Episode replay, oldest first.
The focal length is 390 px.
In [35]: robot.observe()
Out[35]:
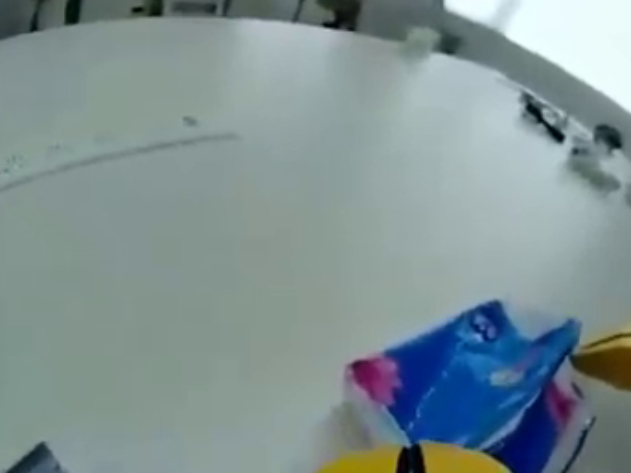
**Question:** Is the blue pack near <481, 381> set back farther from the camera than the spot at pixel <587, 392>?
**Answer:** No

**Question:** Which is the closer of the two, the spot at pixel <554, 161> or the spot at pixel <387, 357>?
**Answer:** The spot at pixel <387, 357>

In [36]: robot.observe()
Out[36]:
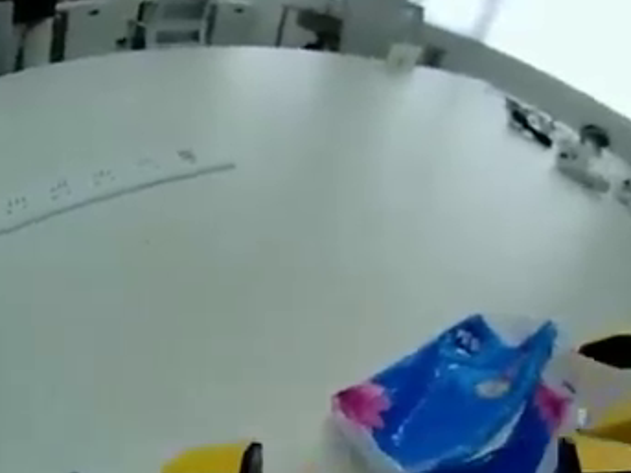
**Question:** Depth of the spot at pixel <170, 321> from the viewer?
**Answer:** 19.9 centimetres

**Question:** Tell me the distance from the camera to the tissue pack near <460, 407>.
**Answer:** 16.6 centimetres

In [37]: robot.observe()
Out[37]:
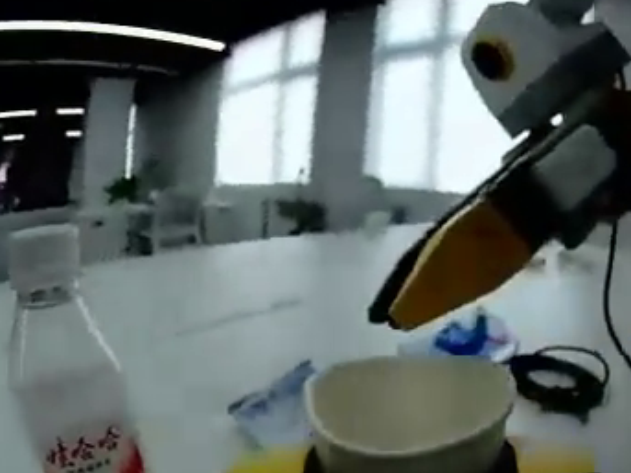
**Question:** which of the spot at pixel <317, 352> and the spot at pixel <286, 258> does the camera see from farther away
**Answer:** The spot at pixel <286, 258>

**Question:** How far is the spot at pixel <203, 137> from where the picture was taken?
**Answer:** 456.4 centimetres

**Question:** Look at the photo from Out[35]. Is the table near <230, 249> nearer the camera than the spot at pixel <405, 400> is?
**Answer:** No

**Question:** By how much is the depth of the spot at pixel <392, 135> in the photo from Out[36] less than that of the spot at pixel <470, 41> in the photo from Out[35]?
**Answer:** 160.6 centimetres

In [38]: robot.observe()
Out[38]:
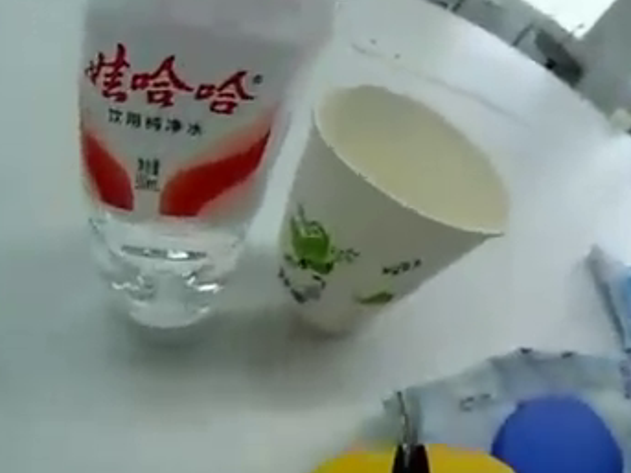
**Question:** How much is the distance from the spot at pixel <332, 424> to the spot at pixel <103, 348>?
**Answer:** 8.9 centimetres

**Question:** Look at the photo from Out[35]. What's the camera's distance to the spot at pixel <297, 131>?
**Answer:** 37.5 centimetres

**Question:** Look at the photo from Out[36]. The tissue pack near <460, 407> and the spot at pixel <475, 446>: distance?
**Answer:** 3.0 centimetres

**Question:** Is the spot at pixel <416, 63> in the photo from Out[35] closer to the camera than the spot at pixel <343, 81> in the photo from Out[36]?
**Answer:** No

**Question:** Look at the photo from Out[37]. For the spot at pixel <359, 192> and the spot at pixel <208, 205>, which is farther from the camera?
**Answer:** The spot at pixel <208, 205>

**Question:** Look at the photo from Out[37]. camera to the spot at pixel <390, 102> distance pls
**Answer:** 289.3 centimetres

